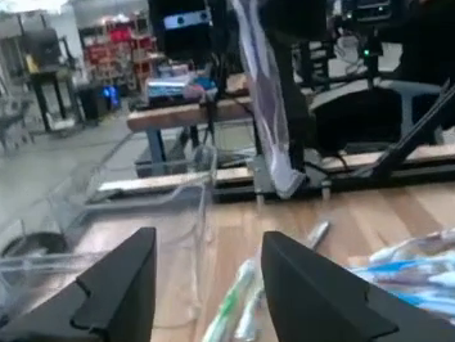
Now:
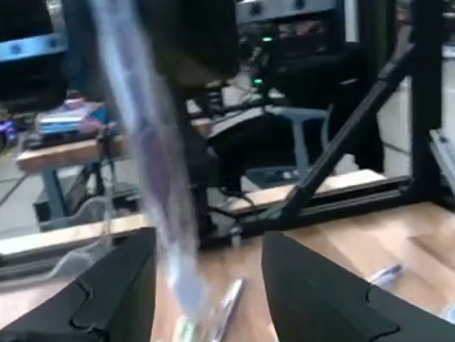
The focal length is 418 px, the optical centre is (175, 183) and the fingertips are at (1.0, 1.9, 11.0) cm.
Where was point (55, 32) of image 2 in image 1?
[206, 8]
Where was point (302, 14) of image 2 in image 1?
out of view
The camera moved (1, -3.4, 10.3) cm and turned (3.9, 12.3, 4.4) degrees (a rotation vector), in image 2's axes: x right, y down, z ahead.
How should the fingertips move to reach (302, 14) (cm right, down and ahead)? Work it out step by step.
Match in image 1: out of view, so can't triangulate
Depth by eye ≈ 20.1 cm
Right of the camera = (x − centre x) × depth ÷ focal length = (302 − 175) × 20.1 ÷ 418 = 6.1 cm
Down from the camera = (y − centre y) × depth ÷ focal length = (14 − 183) × 20.1 ÷ 418 = -8.1 cm
From the fingertips = (right, down, depth) − fingertips = (6.1, -8.1, 20.1) − (1.0, 1.9, 11.0) = (5.1, -10.0, 9.1) cm
Between the fingers? no
